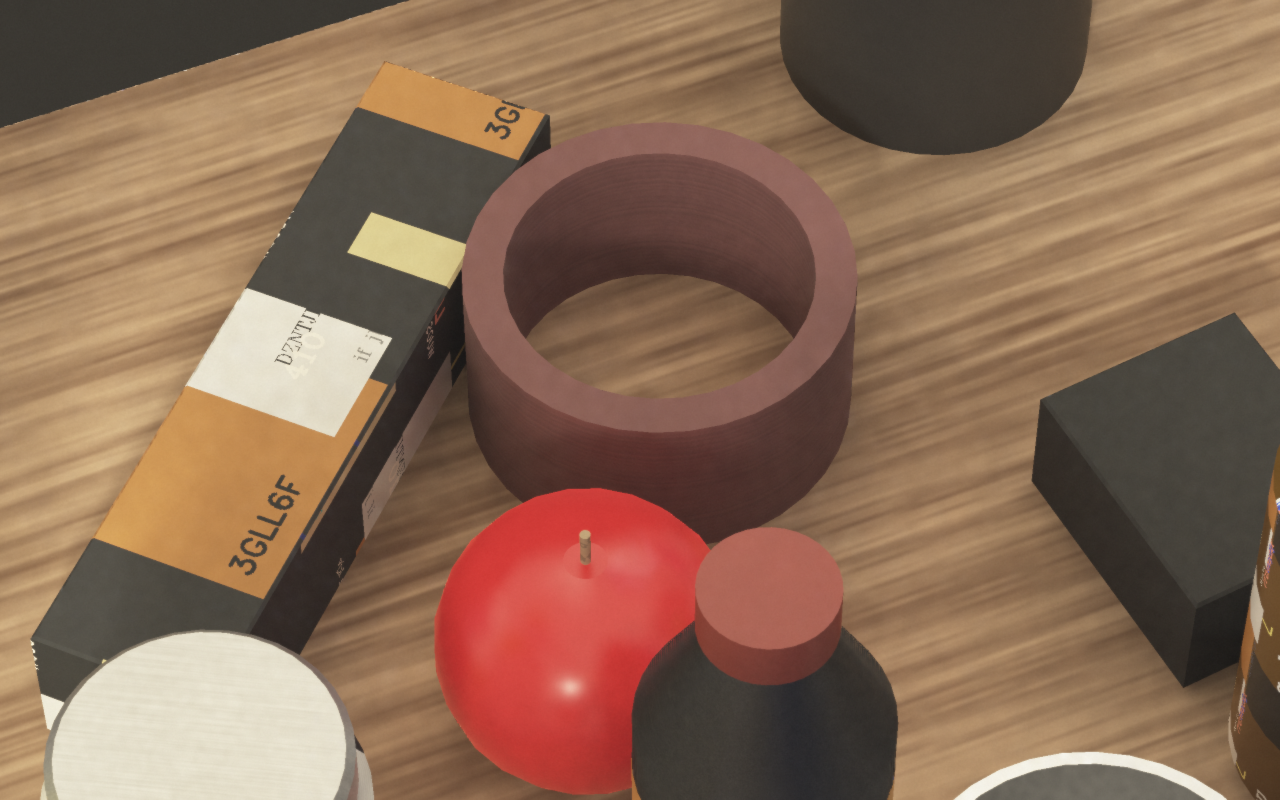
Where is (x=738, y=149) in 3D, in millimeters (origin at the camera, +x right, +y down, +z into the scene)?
(24, -62, 1160)

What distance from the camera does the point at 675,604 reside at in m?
1.06

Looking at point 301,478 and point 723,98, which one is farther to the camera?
point 723,98

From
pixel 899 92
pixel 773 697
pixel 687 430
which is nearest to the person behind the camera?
pixel 773 697

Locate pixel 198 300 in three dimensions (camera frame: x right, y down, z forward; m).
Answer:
(-0.112, -0.025, 1.193)

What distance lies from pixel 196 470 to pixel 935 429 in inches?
7.39

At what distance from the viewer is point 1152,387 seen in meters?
1.13

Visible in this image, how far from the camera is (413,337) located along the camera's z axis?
113.6 cm

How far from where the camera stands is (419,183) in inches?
45.85

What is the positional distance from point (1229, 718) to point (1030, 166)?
0.18 metres

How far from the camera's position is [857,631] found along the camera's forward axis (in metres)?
1.13

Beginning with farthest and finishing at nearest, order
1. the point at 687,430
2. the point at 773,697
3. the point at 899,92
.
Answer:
the point at 899,92 > the point at 687,430 > the point at 773,697

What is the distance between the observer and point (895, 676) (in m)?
1.12

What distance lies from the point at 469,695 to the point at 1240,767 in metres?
0.18

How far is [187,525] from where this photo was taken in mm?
1102

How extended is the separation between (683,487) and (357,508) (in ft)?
0.26

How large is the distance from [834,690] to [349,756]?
0.10 meters

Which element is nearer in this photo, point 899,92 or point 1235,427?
point 1235,427

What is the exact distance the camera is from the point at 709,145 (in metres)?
1.16

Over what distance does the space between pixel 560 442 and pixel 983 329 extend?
0.418ft

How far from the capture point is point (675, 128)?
45.84 inches

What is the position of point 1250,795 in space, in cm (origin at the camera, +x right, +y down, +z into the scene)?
(14.4, 9.3, 110.3)
